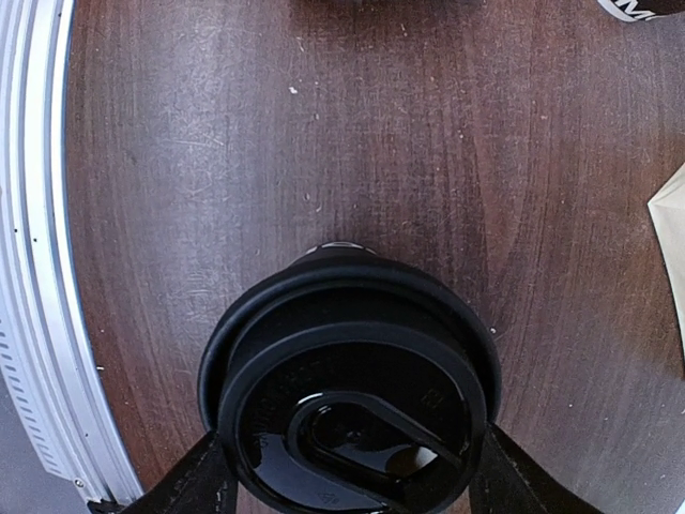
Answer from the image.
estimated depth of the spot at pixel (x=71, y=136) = 17.7 cm
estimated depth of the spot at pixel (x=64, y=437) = 22.7 cm
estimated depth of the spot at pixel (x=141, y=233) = 19.2 cm
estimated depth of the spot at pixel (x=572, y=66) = 17.4 cm
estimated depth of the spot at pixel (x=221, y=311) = 20.4 cm
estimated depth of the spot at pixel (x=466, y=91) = 17.9 cm
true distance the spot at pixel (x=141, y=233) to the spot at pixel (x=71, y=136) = 8.4 cm
